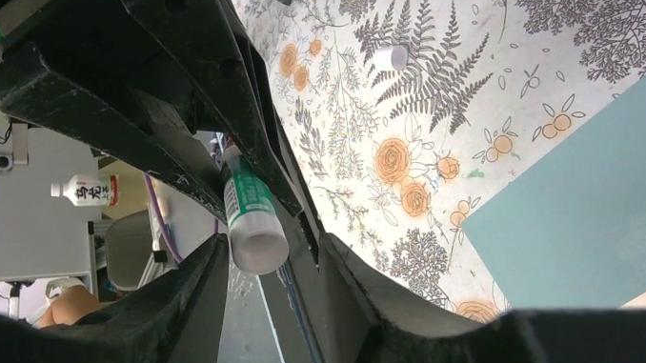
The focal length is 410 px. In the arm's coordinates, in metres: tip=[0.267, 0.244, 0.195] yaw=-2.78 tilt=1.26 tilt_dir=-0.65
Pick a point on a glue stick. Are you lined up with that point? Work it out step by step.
Glue stick: at (258, 245)
Spot straight below the gripper: (273, 241)
Offset right in the image ≈ 0.005 m, after correcting for the viewing angle (in raw pixels, the point is left of the landing spot)
Offset up in the image ≈ -0.001 m
Image right, in the arm's axes = (cos(yaw), sin(yaw)) = (cos(-2.78), sin(-2.78)) = (-0.935, -0.354)
Image up, in the arm's axes = (-sin(yaw), cos(yaw)) = (0.354, -0.935)
Move = offset right × image right + offset up × image up = 0.005 × (-0.935, -0.354) + (-0.001) × (0.354, -0.935) = (-0.005, -0.001) m
Target = tip + move = (0.267, 0.244) + (-0.005, -0.001) = (0.262, 0.243) m
Distance to move = √((-0.005)² + (-0.001)²) = 0.005 m
Lined up (within 0.02 m)? 0.005 < 0.02, so yes
